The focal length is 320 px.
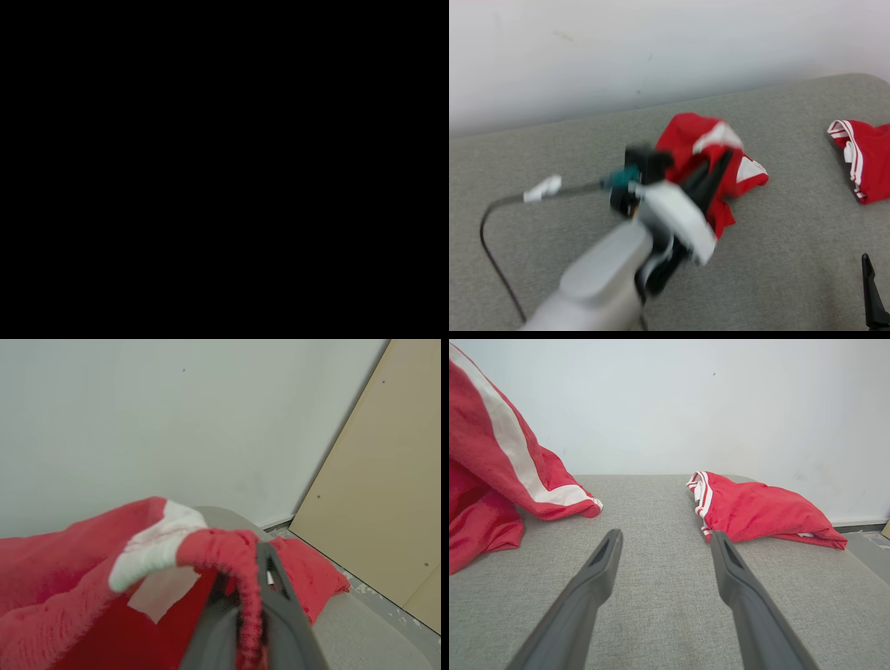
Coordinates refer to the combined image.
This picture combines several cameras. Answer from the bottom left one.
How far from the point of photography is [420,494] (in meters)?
1.129

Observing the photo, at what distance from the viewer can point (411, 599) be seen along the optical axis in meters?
1.214

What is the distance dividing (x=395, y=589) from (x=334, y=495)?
44.6cm

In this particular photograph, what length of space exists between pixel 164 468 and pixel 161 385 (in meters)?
0.181

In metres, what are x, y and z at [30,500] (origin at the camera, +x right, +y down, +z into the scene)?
(-0.293, -0.007, 0.516)

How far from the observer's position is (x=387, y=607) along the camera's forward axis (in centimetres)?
121.5

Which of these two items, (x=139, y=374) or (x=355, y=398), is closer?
(x=139, y=374)

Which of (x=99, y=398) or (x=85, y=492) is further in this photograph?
(x=85, y=492)

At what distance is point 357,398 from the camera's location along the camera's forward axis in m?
1.216

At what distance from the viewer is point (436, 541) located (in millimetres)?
1124

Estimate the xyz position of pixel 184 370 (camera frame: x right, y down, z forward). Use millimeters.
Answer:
(-64, -244, 589)

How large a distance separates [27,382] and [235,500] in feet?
2.169

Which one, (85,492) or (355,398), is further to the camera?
(355,398)

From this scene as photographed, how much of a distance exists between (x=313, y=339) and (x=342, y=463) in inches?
24.16

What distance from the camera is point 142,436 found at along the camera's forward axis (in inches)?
23.73

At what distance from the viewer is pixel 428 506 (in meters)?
1.119

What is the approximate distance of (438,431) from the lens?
41.71 inches
